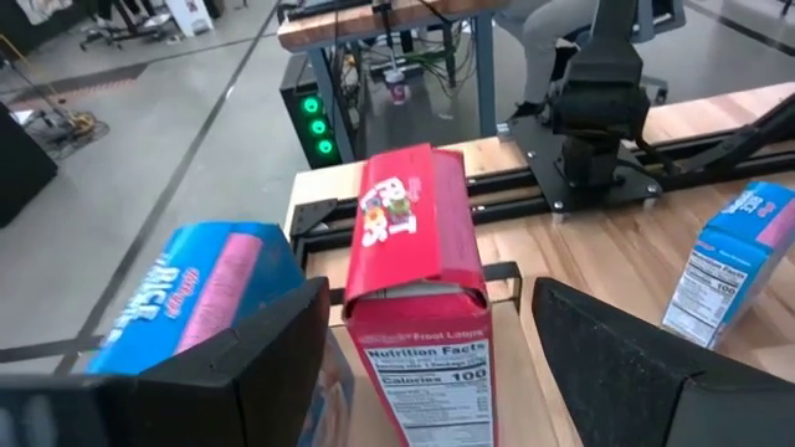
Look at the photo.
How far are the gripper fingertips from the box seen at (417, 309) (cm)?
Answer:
0.6
